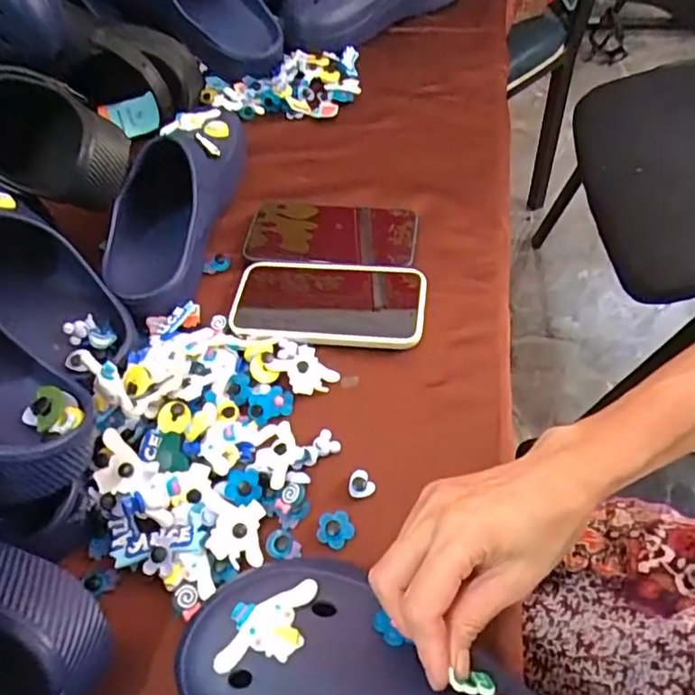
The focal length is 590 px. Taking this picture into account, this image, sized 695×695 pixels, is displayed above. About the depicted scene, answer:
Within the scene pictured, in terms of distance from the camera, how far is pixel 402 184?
1.997ft

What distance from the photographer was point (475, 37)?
77.1 cm

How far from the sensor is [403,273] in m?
0.531

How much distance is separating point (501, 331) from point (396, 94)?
0.379 meters

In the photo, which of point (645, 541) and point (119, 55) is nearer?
point (645, 541)

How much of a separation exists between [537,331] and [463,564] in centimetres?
107.0

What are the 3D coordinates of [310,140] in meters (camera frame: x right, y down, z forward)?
(-0.043, -0.239, 0.676)

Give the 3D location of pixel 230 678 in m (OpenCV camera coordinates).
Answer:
(-0.061, 0.173, 0.305)

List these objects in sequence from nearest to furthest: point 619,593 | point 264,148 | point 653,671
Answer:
point 653,671, point 619,593, point 264,148

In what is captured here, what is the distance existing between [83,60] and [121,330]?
38.6cm

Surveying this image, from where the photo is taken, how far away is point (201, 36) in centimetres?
72.0

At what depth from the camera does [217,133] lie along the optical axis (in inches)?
23.56

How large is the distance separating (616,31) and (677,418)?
6.240ft

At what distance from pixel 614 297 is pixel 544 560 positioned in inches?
46.04

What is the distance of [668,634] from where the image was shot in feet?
1.240

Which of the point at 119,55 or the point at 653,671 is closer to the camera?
the point at 653,671

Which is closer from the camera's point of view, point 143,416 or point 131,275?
point 143,416

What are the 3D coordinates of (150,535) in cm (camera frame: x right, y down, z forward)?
(-13.7, 13.1, 40.8)

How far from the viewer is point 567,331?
50.01 inches

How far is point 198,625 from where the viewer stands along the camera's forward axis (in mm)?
323

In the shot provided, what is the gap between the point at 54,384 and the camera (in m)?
0.396

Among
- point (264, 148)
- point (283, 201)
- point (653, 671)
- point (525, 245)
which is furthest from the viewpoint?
point (525, 245)

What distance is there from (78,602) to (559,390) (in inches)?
41.69
